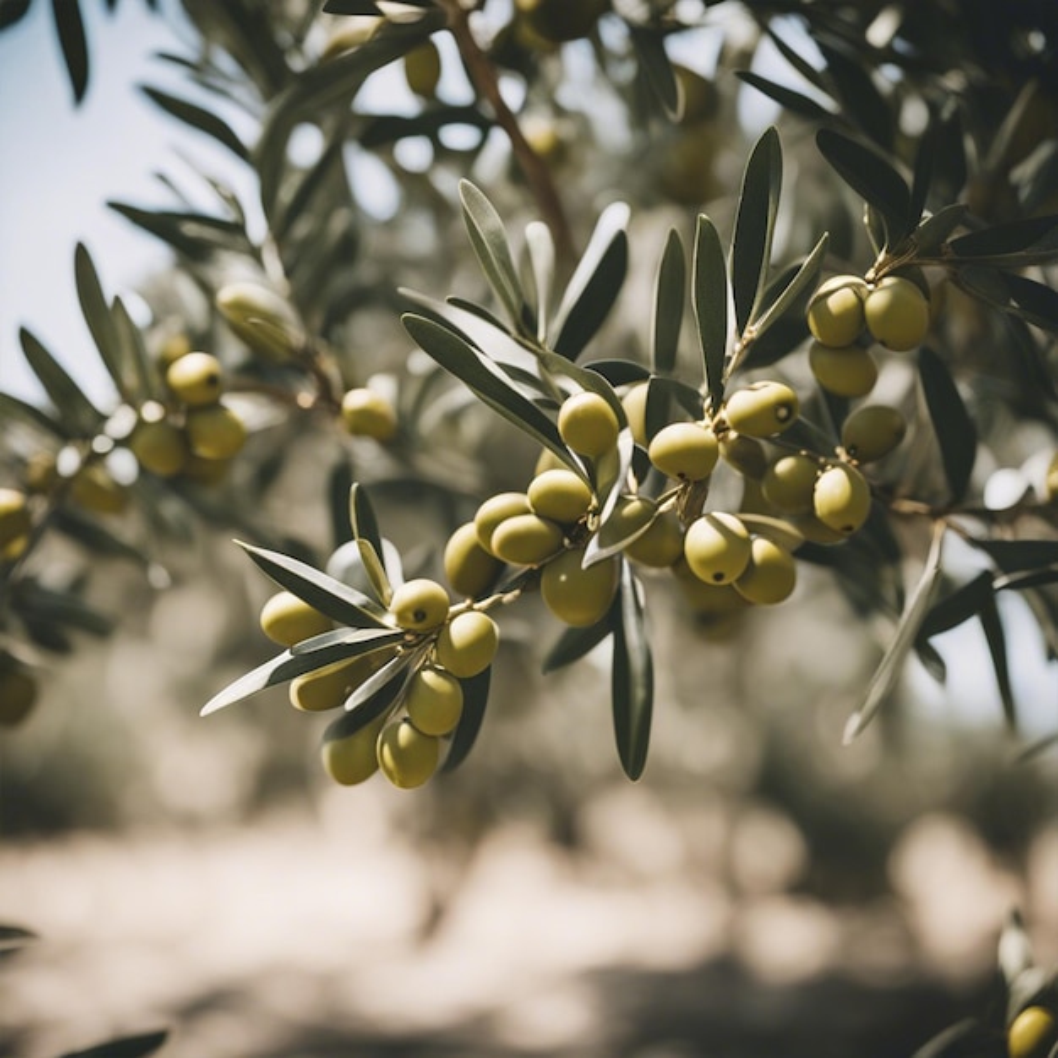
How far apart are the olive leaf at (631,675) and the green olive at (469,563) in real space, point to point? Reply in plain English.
distance from the olive leaf at (631,675) to the green olive at (469,563) is roughly 1.9 inches

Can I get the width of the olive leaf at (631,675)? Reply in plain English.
The width across the olive leaf at (631,675) works out to 0.4 inches.

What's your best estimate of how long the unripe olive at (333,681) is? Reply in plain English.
In the real world, the longest dimension of the unripe olive at (333,681) is about 1.0 inches.

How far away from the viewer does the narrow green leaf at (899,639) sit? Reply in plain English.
Looking through the camera, the narrow green leaf at (899,639) is about 12.9 inches away.

